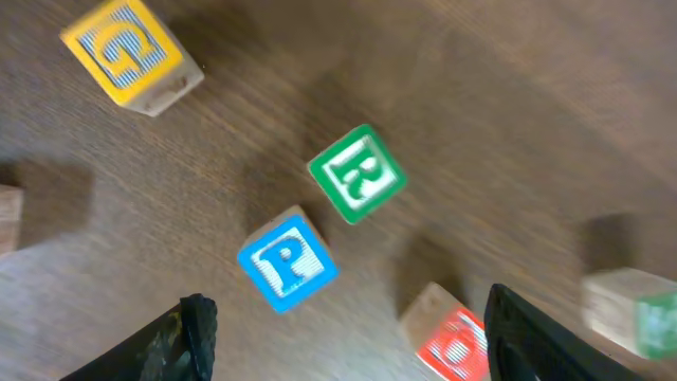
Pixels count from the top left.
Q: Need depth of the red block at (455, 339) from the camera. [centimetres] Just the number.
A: 15
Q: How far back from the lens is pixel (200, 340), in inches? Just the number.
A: 3
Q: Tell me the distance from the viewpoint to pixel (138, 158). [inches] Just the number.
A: 6
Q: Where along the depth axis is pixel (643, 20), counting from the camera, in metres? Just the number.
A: 0.19
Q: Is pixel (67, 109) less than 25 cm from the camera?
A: Yes
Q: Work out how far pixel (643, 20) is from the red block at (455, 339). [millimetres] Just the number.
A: 202
